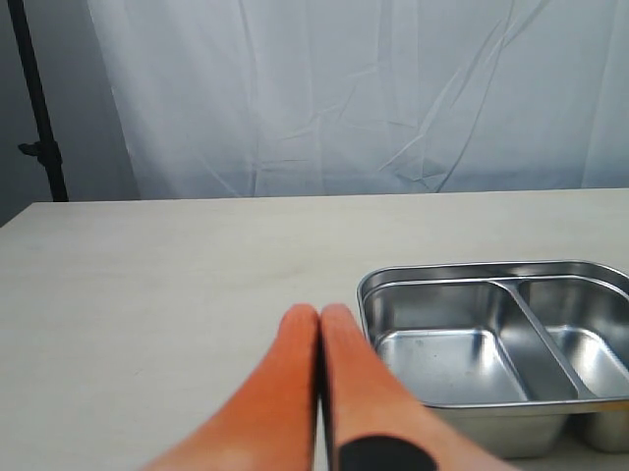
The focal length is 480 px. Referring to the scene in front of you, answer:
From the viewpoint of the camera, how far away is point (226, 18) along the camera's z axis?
664 millimetres

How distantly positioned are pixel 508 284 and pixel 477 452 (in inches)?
14.65

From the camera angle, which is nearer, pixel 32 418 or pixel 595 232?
pixel 32 418

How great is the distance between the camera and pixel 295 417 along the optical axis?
71mm

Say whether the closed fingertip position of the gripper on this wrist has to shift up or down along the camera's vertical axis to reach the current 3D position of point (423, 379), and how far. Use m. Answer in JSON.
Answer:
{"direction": "down", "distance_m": 0.097}

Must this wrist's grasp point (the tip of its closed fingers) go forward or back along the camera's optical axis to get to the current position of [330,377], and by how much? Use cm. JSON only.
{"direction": "back", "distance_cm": 3.1}

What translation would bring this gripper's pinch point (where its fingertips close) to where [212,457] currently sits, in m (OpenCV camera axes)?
(-0.014, -0.002, -0.060)

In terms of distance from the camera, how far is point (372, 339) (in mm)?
408

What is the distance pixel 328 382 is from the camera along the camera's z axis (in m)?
0.091

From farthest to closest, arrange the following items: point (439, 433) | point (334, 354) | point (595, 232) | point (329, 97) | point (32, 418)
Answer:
point (329, 97)
point (595, 232)
point (32, 418)
point (334, 354)
point (439, 433)

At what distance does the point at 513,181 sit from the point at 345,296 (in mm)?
434

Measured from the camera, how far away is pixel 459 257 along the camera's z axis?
0.541 m

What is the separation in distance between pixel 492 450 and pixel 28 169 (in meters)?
0.786

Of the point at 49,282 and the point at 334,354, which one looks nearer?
the point at 334,354

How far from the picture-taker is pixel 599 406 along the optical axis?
0.279 meters

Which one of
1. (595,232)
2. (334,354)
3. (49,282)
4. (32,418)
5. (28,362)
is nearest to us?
(334,354)

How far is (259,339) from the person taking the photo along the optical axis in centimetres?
42.7

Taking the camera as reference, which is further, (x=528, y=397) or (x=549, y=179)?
(x=549, y=179)

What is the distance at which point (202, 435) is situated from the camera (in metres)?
0.066

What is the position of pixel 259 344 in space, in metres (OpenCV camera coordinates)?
(-0.046, 0.114, 0.420)

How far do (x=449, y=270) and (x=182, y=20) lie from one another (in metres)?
0.501

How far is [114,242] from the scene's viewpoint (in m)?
0.595

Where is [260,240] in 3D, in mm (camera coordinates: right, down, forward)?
(-63, 33, 588)

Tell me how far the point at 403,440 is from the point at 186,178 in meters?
0.746

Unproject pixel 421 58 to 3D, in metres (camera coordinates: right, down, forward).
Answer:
(0.154, -0.221, 0.691)

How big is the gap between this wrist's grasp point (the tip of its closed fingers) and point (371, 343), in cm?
29.3

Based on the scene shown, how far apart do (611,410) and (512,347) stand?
4.11 inches
